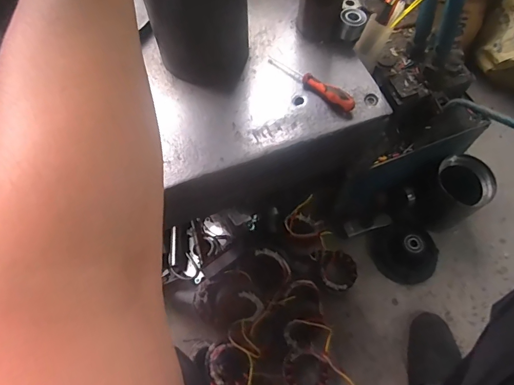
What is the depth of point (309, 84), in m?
0.55
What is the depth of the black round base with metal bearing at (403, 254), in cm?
87.4
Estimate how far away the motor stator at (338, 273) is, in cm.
83.8
